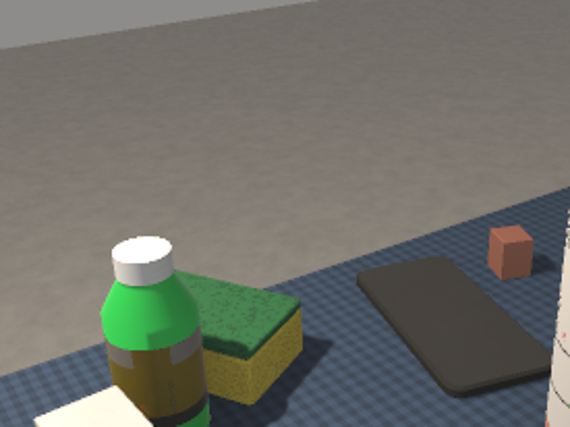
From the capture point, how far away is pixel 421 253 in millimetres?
647

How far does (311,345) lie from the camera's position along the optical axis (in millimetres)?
539

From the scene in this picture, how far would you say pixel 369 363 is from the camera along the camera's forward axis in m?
0.516

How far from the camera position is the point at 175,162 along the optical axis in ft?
9.694

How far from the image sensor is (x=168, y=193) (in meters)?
2.701

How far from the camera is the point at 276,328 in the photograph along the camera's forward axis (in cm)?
49.3

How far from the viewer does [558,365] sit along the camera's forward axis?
1.235 ft
